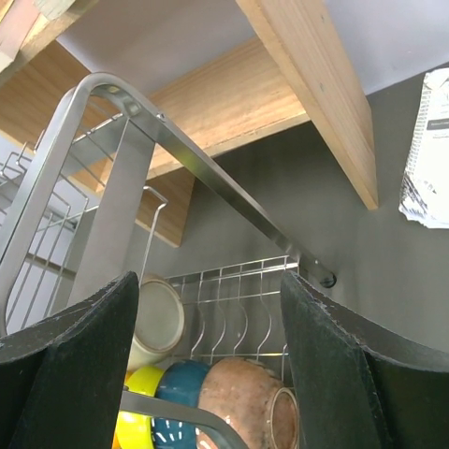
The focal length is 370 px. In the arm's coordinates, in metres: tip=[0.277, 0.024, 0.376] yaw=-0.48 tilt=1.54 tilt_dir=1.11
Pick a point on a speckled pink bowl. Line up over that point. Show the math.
Speckled pink bowl: pixel (241, 392)
Going straight down, the gripper lands at: (410, 417)
Offset right in the picture: about -0.118 m
Offset up in the picture: about 0.014 m
Picture right, in the arm's axes = (cos(yaw), sin(yaw)) = (cos(-0.48), sin(-0.48)) = (0.887, -0.462)
Picture up, in the arm's axes = (-sin(yaw), cos(yaw)) = (0.462, 0.887)
Move = offset right * picture right + offset up * picture up = -0.118 * (0.887, -0.462) + 0.014 * (0.462, 0.887) = (-0.098, 0.067) m
Target = tip + move = (0.277, 0.024) + (-0.098, 0.067) = (0.179, 0.091) m
Length of the move = sqrt((-0.098)^2 + 0.067^2) = 0.119 m
Lined up before moving (within 0.02 m)? 0.119 >= 0.02, so no
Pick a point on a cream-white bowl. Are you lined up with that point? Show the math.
Cream-white bowl: pixel (160, 313)
Going straight down, the gripper lands at: (410, 417)
Offset right in the picture: about -0.276 m
Offset up in the picture: about 0.153 m
Picture right, in the arm's axes = (cos(yaw), sin(yaw)) = (cos(-0.48), sin(-0.48)) = (0.887, -0.462)
Picture up, in the arm's axes = (-sin(yaw), cos(yaw)) = (0.462, 0.887)
Move = offset right * picture right + offset up * picture up = -0.276 * (0.887, -0.462) + 0.153 * (0.462, 0.887) = (-0.174, 0.263) m
Target = tip + move = (0.277, 0.024) + (-0.174, 0.263) = (0.103, 0.287) m
Length of the move = sqrt((-0.174)^2 + 0.263^2) = 0.315 m
Lined up (within 0.02 m)? 0.315 >= 0.02, so no
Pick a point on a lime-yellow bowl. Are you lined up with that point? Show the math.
Lime-yellow bowl: pixel (134, 427)
Going straight down, the gripper lands at: (410, 417)
Offset right in the picture: about -0.283 m
Offset up in the picture: about 0.002 m
Picture right, in the arm's axes = (cos(yaw), sin(yaw)) = (cos(-0.48), sin(-0.48)) = (0.887, -0.462)
Picture up, in the arm's axes = (-sin(yaw), cos(yaw)) = (0.462, 0.887)
Move = offset right * picture right + offset up * picture up = -0.283 * (0.887, -0.462) + 0.002 * (0.462, 0.887) = (-0.250, 0.133) m
Target = tip + move = (0.277, 0.024) + (-0.250, 0.133) = (0.027, 0.157) m
Length of the move = sqrt((-0.250)^2 + 0.133^2) = 0.283 m
Lined up (within 0.02 m)? 0.283 >= 0.02, so no
